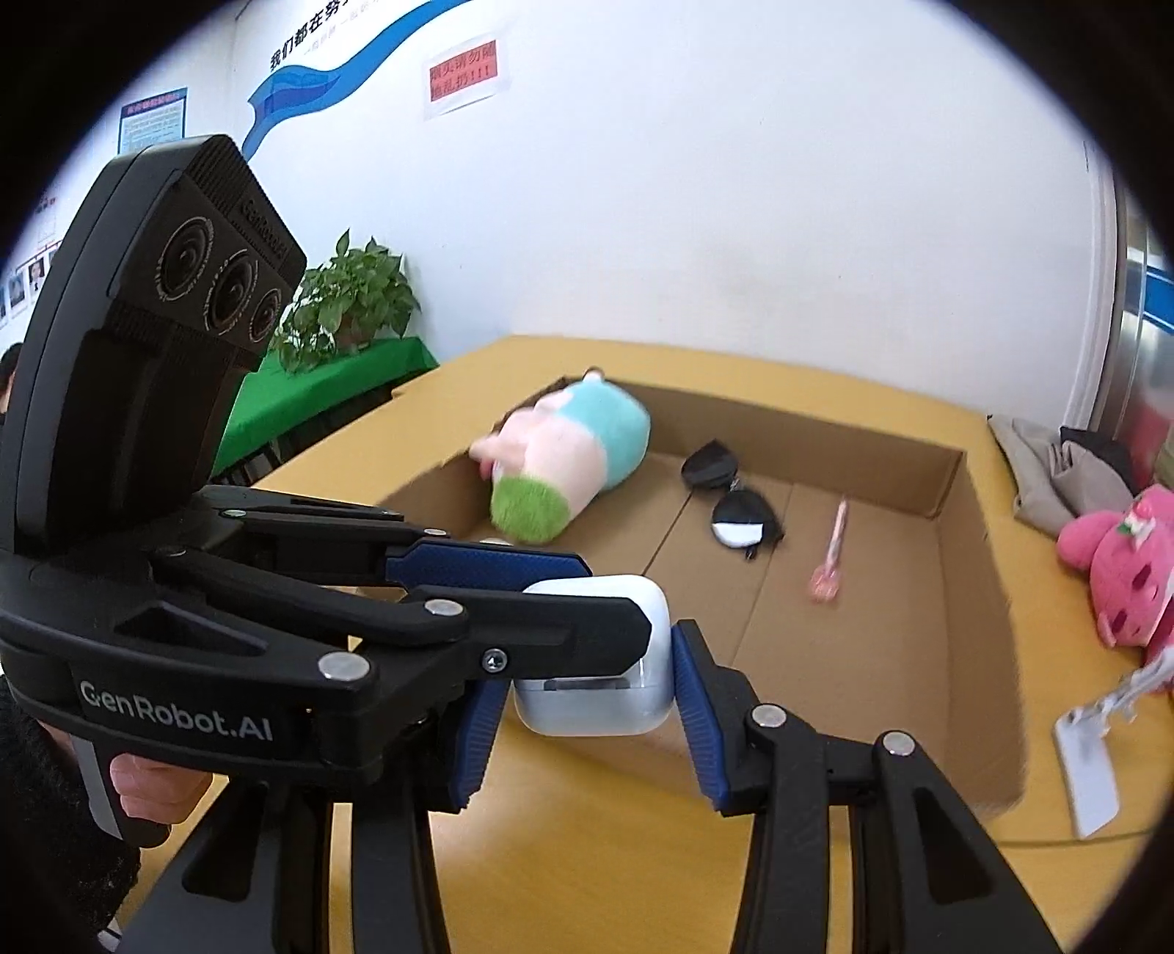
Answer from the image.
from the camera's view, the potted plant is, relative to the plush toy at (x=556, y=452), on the left.
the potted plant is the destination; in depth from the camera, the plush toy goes farther
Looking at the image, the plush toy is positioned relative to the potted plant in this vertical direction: down.
